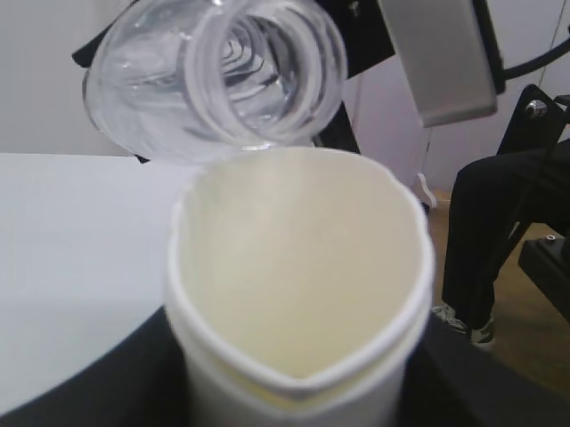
- The surface at (35,351) and the surface at (4,107): how much farther off is the second one? Tell me briefly.
- About 521 millimeters further away.
- The surface at (488,212) and the surface at (504,353): how much farther off is the second one? Tell me briefly.
- About 238 millimeters further away.
- The surface at (41,281) and the surface at (511,302): how much farther off is the second one? Tell me briefly.
- About 1117 millimeters further away.
- So how far away from us is the surface at (116,266) in this picture? Tell me briefly.
- About 334 millimeters from the camera.
- How far from the surface at (488,212) is the surface at (116,266)? Tell me briefly.
- Around 882 millimeters.
